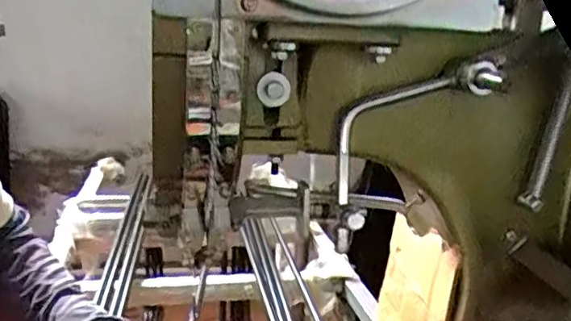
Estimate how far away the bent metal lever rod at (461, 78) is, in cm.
53.3
